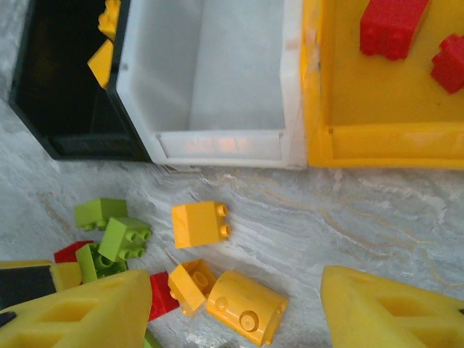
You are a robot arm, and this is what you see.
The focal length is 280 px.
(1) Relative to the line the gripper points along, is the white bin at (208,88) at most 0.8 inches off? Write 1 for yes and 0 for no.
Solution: 0
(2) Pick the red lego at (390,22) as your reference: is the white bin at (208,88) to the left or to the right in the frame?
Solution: left
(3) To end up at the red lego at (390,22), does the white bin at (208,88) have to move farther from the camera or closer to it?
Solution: closer
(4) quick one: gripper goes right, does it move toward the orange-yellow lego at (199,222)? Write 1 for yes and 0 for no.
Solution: 0
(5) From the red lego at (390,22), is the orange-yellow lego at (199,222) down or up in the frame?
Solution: down
